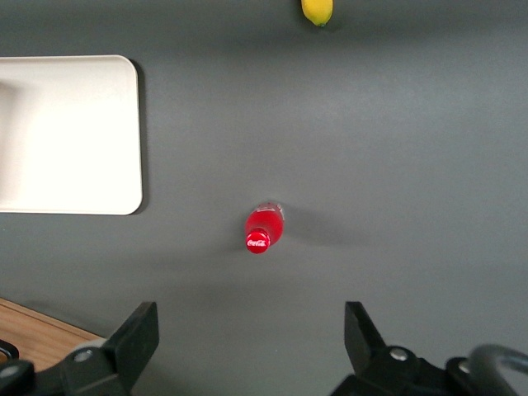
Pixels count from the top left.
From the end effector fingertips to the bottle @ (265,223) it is 259 millimeters.
